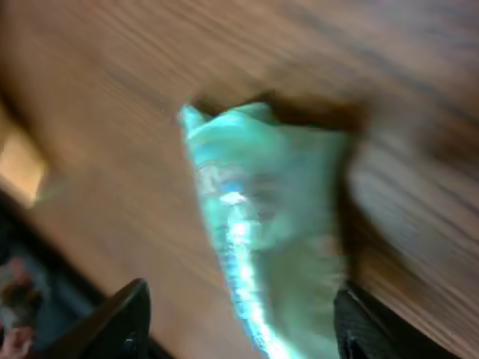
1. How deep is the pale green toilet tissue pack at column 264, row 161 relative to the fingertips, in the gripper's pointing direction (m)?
About 0.030 m.
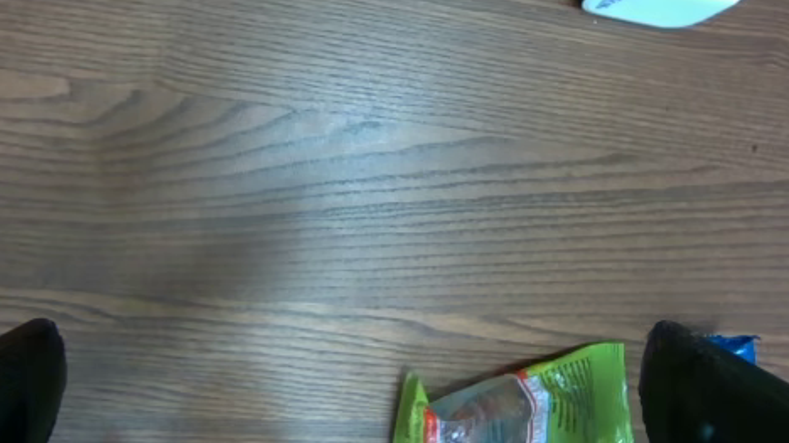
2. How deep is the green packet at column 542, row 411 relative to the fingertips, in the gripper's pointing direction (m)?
About 0.172 m.
